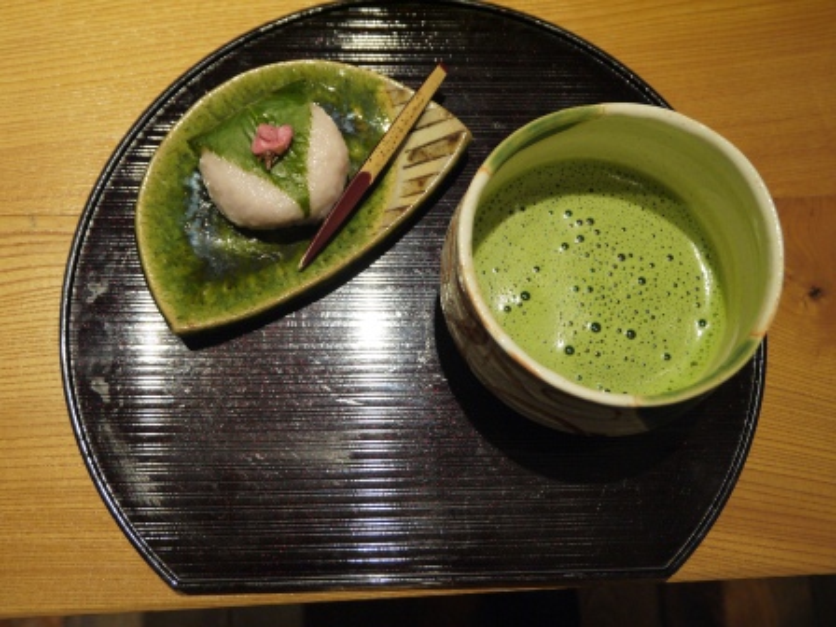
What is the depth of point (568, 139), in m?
0.277
